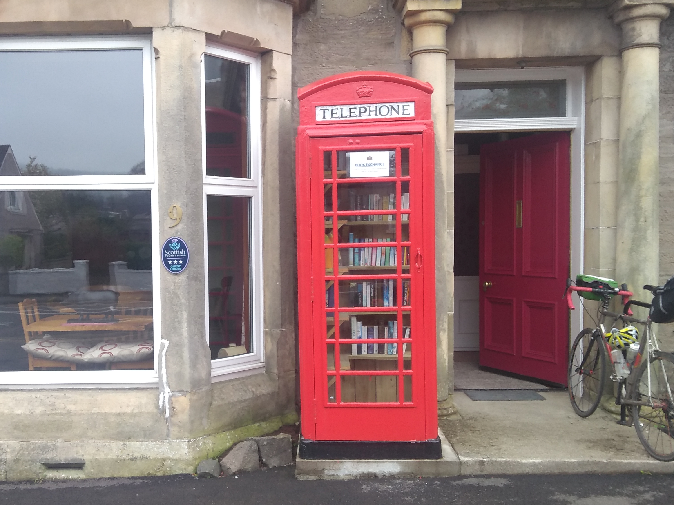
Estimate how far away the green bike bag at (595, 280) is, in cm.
514.8
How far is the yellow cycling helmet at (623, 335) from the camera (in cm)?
484.8
